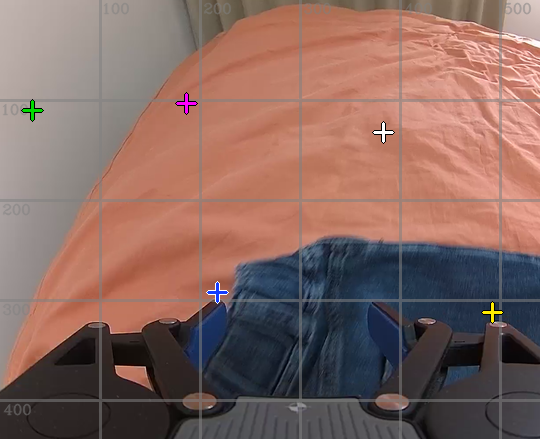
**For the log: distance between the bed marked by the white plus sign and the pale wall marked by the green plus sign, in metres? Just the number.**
0.830

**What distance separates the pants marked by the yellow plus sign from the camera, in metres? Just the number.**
0.221

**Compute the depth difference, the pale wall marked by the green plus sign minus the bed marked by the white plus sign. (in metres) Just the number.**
0.268

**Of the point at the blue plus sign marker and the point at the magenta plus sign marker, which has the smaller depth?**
point at the blue plus sign marker

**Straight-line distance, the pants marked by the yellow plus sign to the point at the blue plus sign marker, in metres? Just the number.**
0.242

